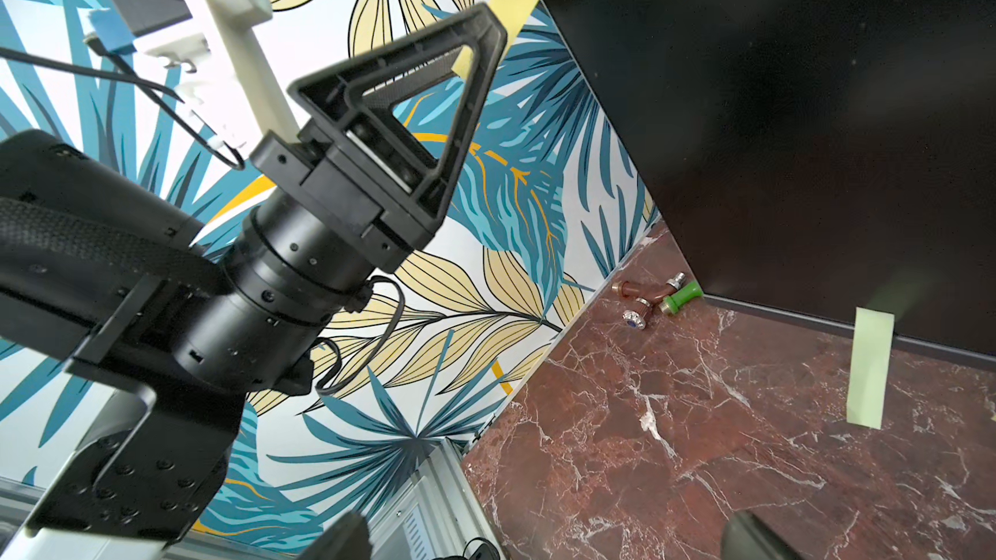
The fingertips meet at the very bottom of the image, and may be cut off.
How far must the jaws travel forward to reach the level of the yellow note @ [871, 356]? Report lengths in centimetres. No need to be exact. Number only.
15

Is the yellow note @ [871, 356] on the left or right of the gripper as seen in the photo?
right

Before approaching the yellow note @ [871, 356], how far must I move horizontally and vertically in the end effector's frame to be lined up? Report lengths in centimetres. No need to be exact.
right by 21, down by 5

